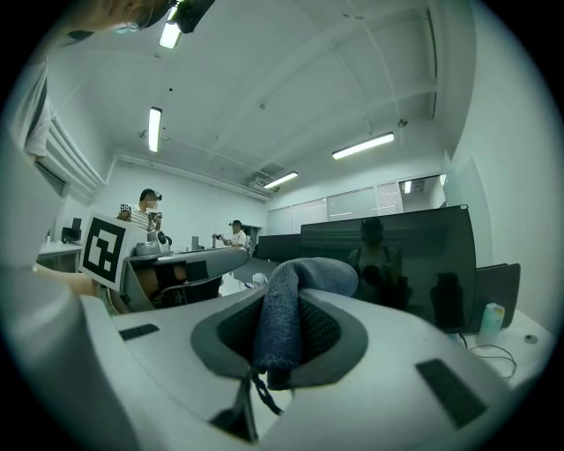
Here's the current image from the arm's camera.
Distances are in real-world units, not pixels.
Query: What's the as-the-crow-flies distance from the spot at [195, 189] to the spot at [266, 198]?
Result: about 2.38 m
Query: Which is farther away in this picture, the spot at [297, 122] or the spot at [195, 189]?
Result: the spot at [195, 189]
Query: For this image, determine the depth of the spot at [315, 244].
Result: about 0.50 m
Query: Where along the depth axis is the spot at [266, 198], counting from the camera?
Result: about 4.76 m
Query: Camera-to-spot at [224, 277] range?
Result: about 1.27 m
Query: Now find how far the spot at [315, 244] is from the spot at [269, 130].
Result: about 3.10 m
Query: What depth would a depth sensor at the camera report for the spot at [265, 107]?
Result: about 1.90 m
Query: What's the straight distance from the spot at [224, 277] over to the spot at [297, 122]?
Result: about 3.11 m
